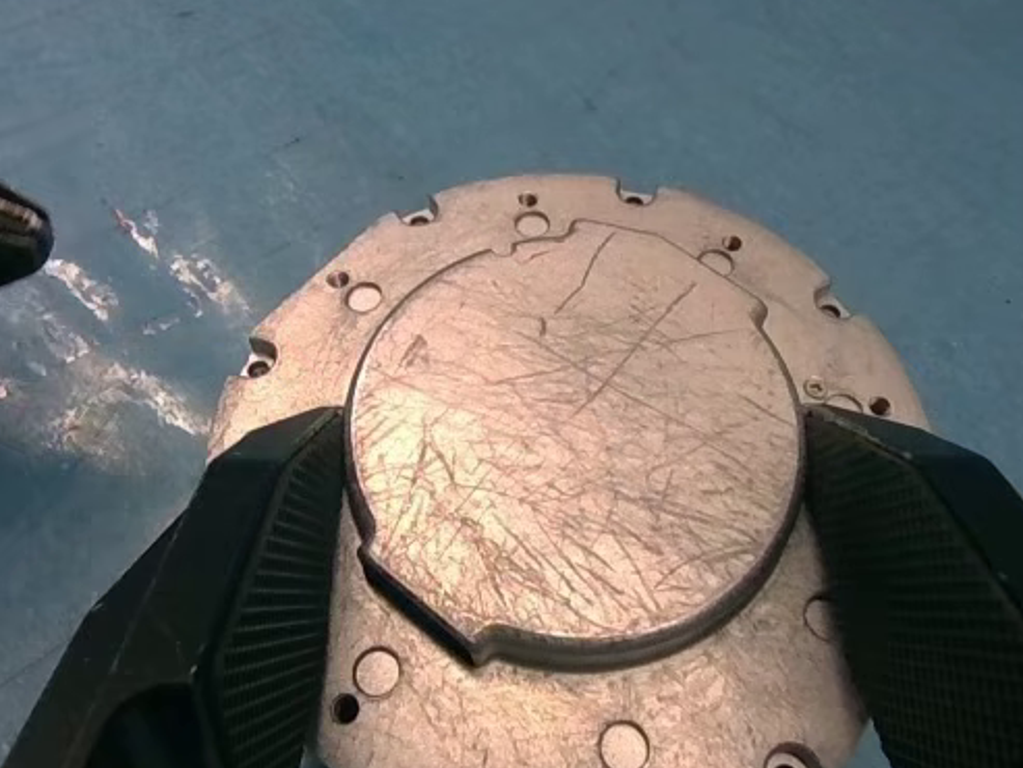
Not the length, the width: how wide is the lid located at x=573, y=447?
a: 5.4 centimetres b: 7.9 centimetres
a
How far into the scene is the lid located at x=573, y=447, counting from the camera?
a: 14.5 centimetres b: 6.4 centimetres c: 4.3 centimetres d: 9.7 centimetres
d
